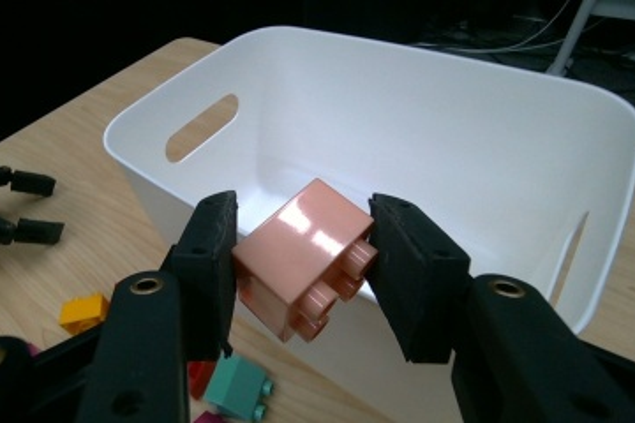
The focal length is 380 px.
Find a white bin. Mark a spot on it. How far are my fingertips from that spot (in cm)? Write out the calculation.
Where the fingertips would meet: pixel (303, 233), depth ~ 11.2 cm
White bin: pixel (503, 145), depth ~ 25.2 cm
Ahead = object depth - fingertip depth = 25.2 - 11.2 = 14.0 cm
Right of the fingertips ~ 14.4 cm
Down from the fingertips ~ -5.0 cm
Distance = sqrt(ahead**2 + right**2 + down**2) = sqrt(14.0**2 + 14.4**2 + (-5.0)**2) = 20.7 cm
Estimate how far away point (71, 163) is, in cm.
47.2
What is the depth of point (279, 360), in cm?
27.5
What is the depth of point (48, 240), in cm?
36.8
